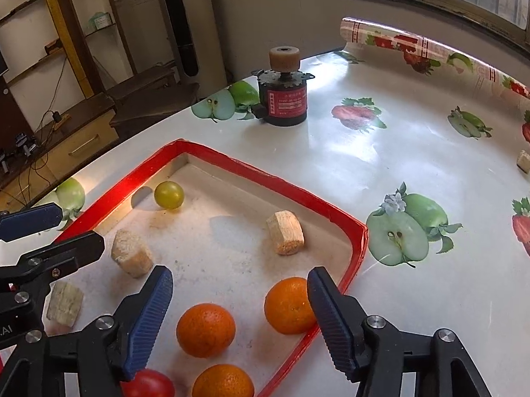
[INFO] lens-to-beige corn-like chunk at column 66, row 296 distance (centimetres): 16.1
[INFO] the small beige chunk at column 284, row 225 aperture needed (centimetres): 2.2
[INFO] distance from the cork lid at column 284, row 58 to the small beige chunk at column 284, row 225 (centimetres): 17.9
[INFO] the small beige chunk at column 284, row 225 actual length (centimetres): 3.2
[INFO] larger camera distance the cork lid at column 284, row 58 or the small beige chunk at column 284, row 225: cork lid
